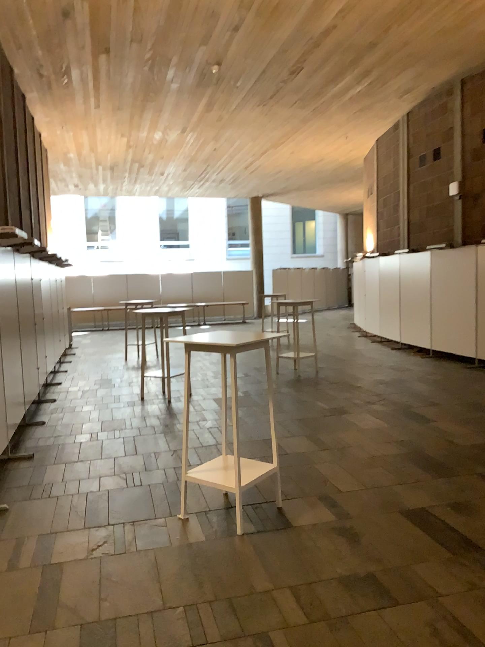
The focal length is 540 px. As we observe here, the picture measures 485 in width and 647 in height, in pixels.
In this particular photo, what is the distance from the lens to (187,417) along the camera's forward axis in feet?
11.7

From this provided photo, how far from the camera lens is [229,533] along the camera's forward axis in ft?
10.6

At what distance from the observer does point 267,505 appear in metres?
3.61

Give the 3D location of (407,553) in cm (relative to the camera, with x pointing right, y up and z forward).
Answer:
(91, -130, 295)

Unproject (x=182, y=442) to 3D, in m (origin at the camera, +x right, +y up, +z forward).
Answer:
(-0.39, -0.81, 3.48)

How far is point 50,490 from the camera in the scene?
400cm

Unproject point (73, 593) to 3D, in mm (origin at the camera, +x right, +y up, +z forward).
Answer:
(-840, -1386, 2688)

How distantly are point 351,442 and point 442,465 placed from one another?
839 millimetres

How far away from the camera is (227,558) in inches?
117

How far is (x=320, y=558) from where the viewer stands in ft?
9.63

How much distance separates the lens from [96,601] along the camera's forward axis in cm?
262

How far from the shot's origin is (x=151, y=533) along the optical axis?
3.29 metres

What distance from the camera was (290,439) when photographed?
498 cm

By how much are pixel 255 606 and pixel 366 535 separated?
3.01ft
